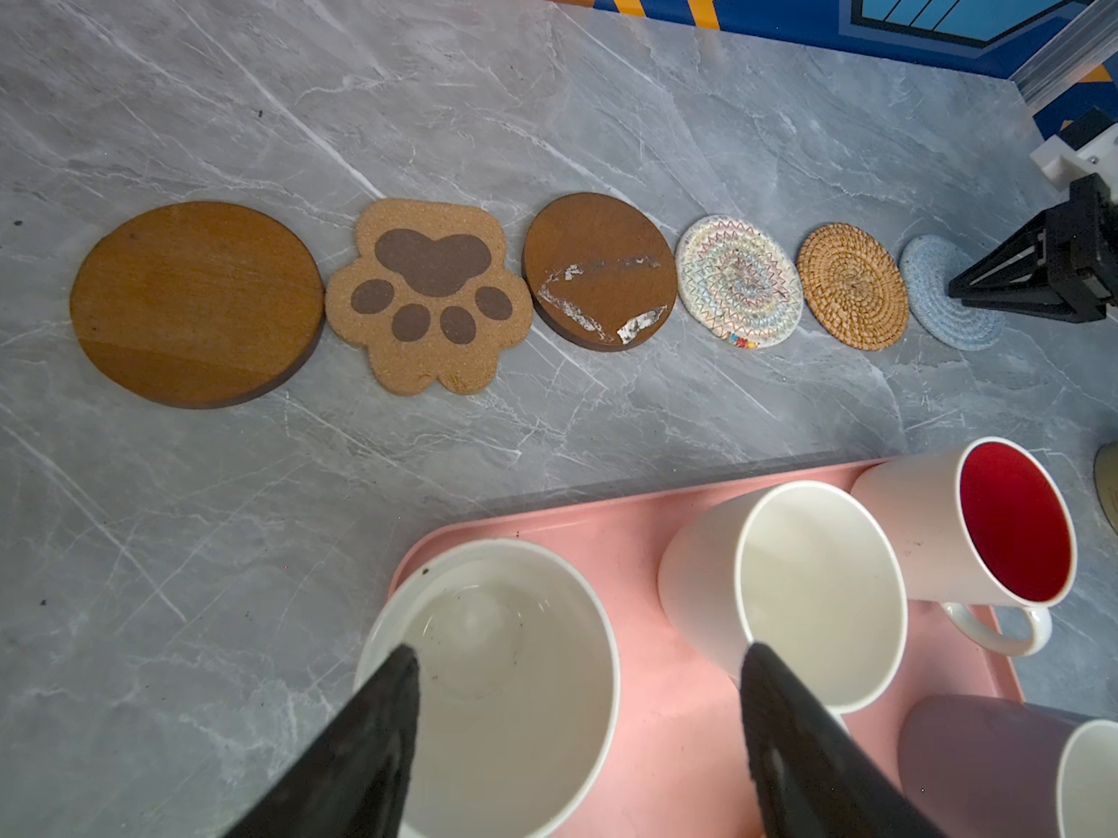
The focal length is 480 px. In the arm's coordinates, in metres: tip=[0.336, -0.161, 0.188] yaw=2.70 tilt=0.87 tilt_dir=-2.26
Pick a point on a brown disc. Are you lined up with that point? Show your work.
Brown disc: at (198, 305)
Spot straight below the gripper: (482, 628)
Offset right in the image ≈ -0.157 m
Offset up in the image ≈ 0.147 m
Image right, in the arm's axes = (cos(yaw), sin(yaw)) = (cos(2.70), sin(2.70)) = (-0.904, 0.427)
Image up, in the arm's axes = (-sin(yaw), cos(yaw)) = (-0.427, -0.904)
Move = offset right · image right + offset up · image up = -0.157 · (-0.904, 0.427) + 0.147 · (-0.427, -0.904) = (0.079, -0.200) m
New position = tip + move = (0.336, -0.161) + (0.079, -0.200) = (0.415, -0.361) m
Distance to move = √(0.079² + (-0.200)²) = 0.215 m
Lined up (within 0.02 m)? 0.215 ≥ 0.02, so no
